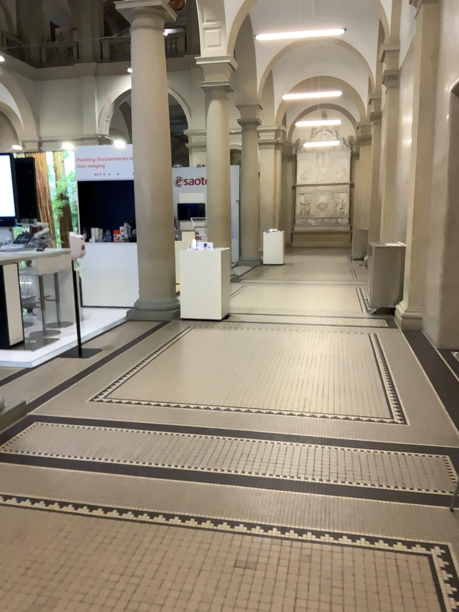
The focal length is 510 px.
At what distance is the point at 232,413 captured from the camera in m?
3.75

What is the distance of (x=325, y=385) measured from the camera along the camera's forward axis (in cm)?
433

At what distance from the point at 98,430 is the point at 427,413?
2.33 metres

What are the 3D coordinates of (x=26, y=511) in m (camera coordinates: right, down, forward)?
(-0.99, 1.04, 2.50)

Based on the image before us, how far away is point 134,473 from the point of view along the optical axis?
288 centimetres

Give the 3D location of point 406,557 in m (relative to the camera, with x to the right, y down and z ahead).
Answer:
(0.74, 1.07, 2.12)

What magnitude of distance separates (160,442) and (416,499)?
1.55 metres

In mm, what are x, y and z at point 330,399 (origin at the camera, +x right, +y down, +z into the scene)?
(796, 784, 4008)

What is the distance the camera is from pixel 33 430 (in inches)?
135

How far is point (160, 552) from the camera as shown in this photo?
7.21 ft

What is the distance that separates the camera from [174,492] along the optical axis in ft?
8.79

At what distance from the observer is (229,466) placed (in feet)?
9.67

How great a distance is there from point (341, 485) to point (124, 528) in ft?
3.77

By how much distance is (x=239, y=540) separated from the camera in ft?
7.41

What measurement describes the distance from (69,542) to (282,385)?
2.41m

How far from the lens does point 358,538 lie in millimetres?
2277
